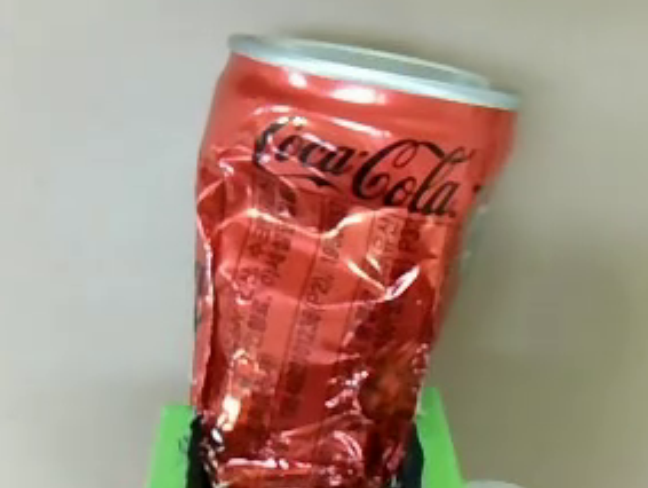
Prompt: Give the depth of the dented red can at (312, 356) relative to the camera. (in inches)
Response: 5.3 inches

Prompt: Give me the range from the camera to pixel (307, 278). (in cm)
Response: 13.2 centimeters

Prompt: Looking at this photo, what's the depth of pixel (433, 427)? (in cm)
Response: 14.3 centimeters

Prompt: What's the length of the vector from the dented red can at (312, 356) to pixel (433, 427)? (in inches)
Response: 1.1 inches

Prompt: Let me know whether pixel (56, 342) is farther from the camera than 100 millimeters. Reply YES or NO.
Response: YES

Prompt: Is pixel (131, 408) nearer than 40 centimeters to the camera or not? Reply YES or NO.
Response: YES

